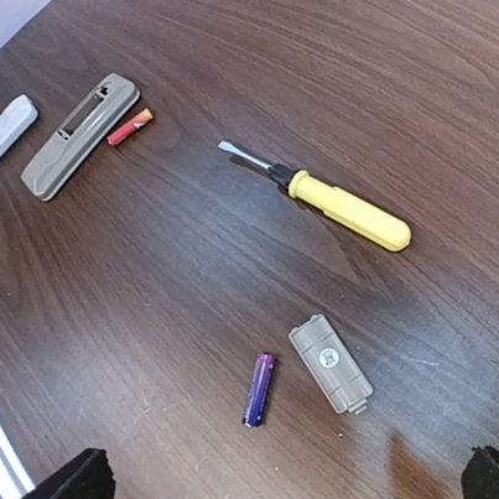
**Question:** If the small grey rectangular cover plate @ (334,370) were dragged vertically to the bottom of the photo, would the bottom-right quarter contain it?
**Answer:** yes

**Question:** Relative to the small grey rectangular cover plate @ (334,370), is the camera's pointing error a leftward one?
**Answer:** yes

